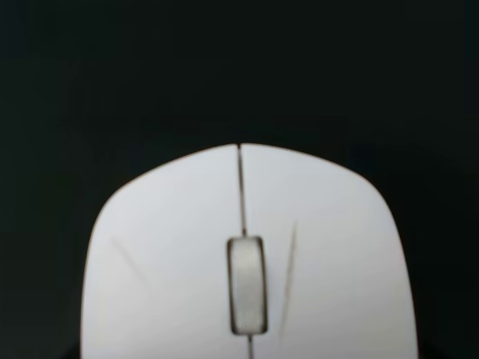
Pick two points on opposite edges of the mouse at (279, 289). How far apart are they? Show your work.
Real size ≈ 6.1 cm
Endpoints: (83, 289), (410, 289)
Apparent size = 410 - 83 = 327 px
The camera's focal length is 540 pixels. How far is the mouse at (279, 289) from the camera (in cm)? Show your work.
Distance from the camera = focal length · real size / apparent size = 540 · 6.1 / 327 = 10.1 cm
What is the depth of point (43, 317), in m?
0.156
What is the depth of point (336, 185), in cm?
10.4
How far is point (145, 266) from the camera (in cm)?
10.1
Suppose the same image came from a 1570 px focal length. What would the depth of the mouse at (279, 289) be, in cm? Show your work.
Distance from the camera = focal length · real size / apparent size = 1570 · 6.1 / 327 = 29.3 cm
